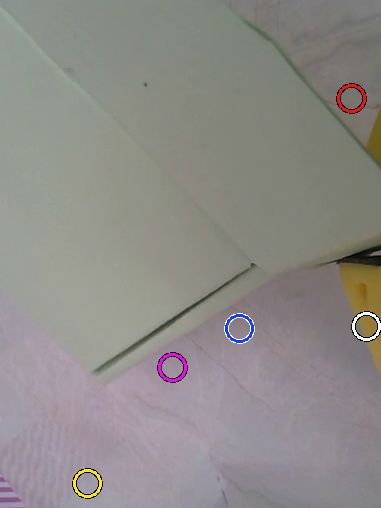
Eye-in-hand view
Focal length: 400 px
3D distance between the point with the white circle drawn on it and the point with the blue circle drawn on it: 9.0cm.
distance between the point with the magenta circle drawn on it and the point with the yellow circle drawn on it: 15.9cm.
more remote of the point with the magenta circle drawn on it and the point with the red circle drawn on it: The point with the magenta circle drawn on it.
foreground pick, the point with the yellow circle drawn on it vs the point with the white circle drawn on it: The point with the white circle drawn on it.
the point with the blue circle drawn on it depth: 16.1cm.
